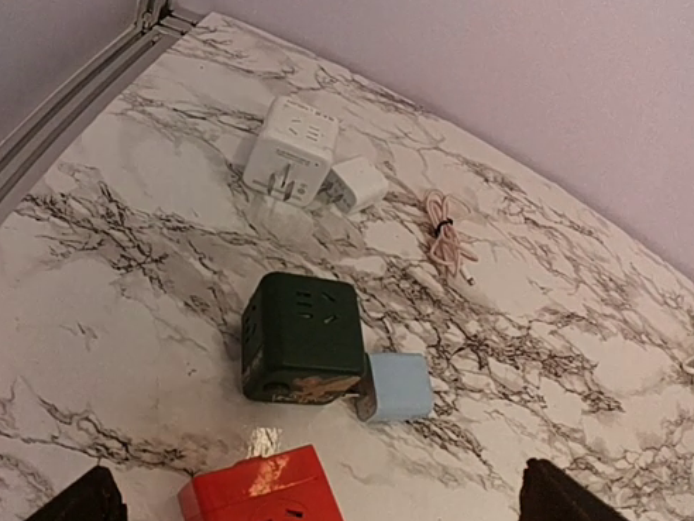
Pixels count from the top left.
Q1. If the robot must leave behind whichever item appears nearer the top of the photo, which of the dark green socket cube near (302, 345) or the white adapter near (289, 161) does it take?
(A) the dark green socket cube (B) the white adapter
A1. (A)

Q2. Suppose both were swapped for identical balls at the same spots. Which ball would appear tinier, the red plug or the white adapter?
(A) the red plug (B) the white adapter
A2. (B)

Q3. If a flash went off at the camera, which object would its light reach first, the white adapter or the red plug?
(A) the red plug (B) the white adapter
A3. (A)

